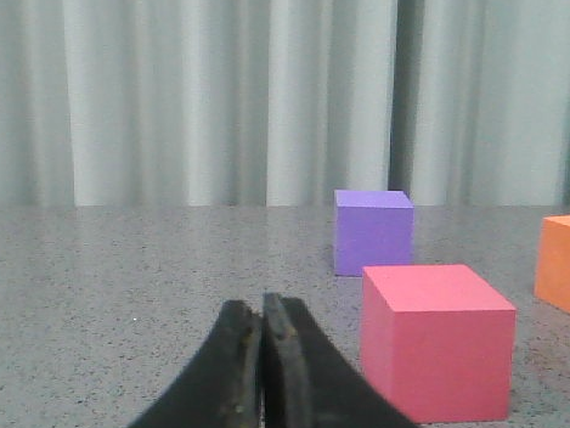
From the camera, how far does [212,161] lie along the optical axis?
70.7cm

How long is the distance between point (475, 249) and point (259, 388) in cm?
49.3

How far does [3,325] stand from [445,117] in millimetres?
525

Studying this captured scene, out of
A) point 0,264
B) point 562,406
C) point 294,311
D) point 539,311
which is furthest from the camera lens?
point 0,264

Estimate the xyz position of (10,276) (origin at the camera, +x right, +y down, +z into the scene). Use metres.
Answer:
(-0.226, 0.051, 0.484)

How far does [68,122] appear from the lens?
0.704 meters

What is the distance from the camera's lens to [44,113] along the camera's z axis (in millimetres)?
711

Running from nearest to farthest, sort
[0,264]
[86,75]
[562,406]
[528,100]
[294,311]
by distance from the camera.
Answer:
[294,311] → [562,406] → [0,264] → [86,75] → [528,100]

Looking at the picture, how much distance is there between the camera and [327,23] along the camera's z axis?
690 millimetres

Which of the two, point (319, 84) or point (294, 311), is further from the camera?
point (319, 84)

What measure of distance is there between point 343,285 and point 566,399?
0.186 m

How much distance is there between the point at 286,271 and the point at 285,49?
287mm

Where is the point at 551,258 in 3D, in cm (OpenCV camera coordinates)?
(19.3, 3.2, 44.6)

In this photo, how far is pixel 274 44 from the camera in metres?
0.674

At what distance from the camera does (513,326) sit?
11.56 inches

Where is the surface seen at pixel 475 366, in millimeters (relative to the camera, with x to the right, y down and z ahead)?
(93, 74, 298)

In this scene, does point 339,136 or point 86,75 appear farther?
point 339,136

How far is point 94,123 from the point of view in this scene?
2.253 feet

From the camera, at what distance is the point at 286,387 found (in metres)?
0.086

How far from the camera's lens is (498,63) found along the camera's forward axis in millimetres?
712

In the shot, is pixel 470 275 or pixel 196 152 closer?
pixel 470 275

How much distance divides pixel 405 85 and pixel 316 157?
13.4cm

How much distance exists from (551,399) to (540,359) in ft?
0.150
